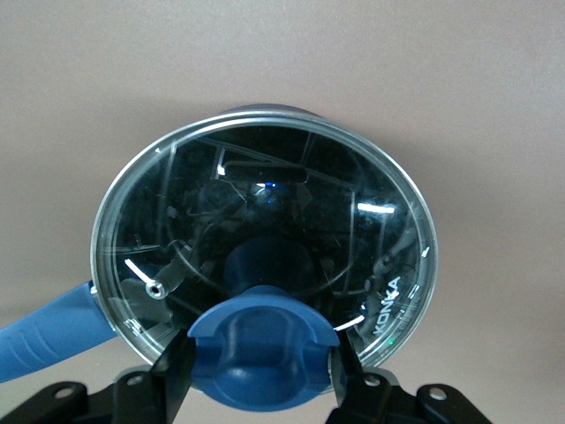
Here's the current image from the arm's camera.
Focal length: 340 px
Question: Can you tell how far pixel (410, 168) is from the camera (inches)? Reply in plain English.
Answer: The depth of pixel (410, 168) is 9.4 inches.

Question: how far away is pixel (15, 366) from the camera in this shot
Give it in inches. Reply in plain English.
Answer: The camera's distance to pixel (15, 366) comes out to 7.3 inches.

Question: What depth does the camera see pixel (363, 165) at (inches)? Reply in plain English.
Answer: The camera sees pixel (363, 165) at a depth of 6.8 inches.

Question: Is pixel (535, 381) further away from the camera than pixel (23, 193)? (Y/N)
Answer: Y

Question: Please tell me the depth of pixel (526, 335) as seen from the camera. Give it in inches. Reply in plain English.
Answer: The depth of pixel (526, 335) is 12.1 inches.

